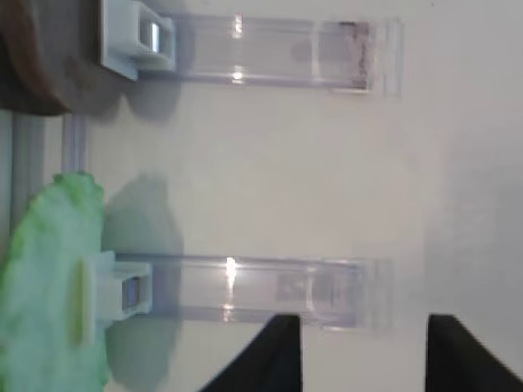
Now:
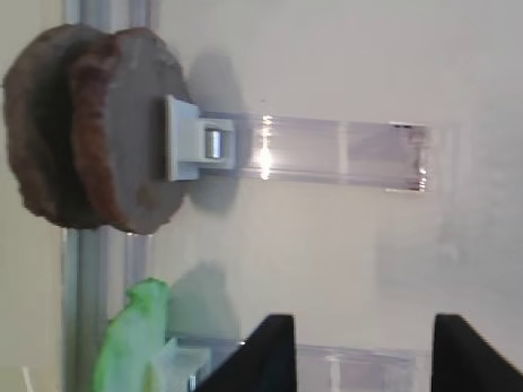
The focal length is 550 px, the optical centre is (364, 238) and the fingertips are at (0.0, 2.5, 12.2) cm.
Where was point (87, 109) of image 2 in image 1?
out of view
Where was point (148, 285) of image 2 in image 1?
[79, 177]
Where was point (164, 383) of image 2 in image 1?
[96, 285]
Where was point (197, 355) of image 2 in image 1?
[136, 268]
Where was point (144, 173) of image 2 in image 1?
[73, 45]
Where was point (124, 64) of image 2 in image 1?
out of view
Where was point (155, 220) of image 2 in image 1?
[86, 103]
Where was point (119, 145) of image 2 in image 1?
out of view
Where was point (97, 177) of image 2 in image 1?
[18, 27]
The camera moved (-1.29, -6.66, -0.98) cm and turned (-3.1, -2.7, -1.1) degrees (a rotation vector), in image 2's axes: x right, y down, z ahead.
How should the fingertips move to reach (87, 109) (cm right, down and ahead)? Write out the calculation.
Same point in image 1: out of view, so can't triangulate
Depth by eye ≈ 20.5 cm
Right of the camera = (x - centre x) * depth / focal length = (87 - 364) * 20.5 / 550 = -10.3 cm
Down from the camera = (y - centre y) * depth / focal length = (109 - 238) * 20.5 / 550 = -4.8 cm
From the fingertips = (right, down, depth) - fingertips = (-10.3, -4.8, 20.5) - (0.0, 2.5, 12.2) = (-10.3, -7.3, 8.3) cm
Is that point where the fingertips would close? no
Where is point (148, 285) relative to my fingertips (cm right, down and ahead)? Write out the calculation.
Same point in image 1: (79, 177)
Lens distortion: small
Without the rotation = (79, 177) rotated by (3.1, 2.7, 1.1) degrees = (111, 143)
Disparity in y = 143 - 285 = -142 px
Pixels from centre = 143 - 238 = -95 px
Depth = (focal length * move down - pixels from centre * move ahead) / disparity = (550 * (-6.66) - (-95) * (-0.98)) / (-142) = (-3663 - 93.1) / (-142) = -3756.1 / (-142) = 26.5 cm
Right of the camera = (x - centre x) * depth / focal length = (148 - 364) * 26.5 / 550 = -10.4 cm
Down from the camera = (y - centre y) * depth / focal length = (285 - 238) * 26.5 / 550 = 2.3 cm
From the fingertips = (right, down, depth) - fingertips = (-10.4, 2.3, 26.5) - (0.0, 2.5, 12.2) = (-10.4, -0.2, 14.3) cm
Is that point where the fingertips would close? no
